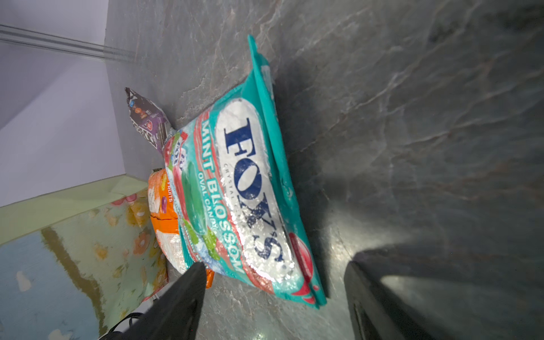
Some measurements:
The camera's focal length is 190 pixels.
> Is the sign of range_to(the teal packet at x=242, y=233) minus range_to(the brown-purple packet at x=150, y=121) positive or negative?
Negative
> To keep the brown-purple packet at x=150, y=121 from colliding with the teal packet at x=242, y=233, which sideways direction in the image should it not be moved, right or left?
Right
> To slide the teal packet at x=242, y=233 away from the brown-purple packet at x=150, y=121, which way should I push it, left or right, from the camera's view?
Right
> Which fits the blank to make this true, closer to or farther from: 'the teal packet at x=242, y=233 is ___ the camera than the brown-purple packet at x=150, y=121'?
Closer to
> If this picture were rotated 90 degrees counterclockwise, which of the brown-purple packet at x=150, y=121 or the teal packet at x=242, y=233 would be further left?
The brown-purple packet
